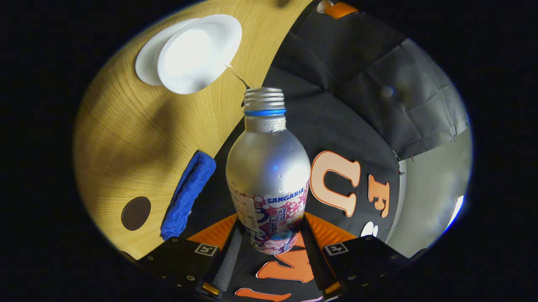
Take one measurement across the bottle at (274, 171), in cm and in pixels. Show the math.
Actual size ≈ 5.5 cm
Endpoints: (226, 165), (309, 176)
Apparent size = √((309 − 226)² + (176 − 165)²) = 84 px
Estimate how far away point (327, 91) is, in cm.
78.6
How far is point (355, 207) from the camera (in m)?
0.543
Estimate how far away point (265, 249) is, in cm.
11.2
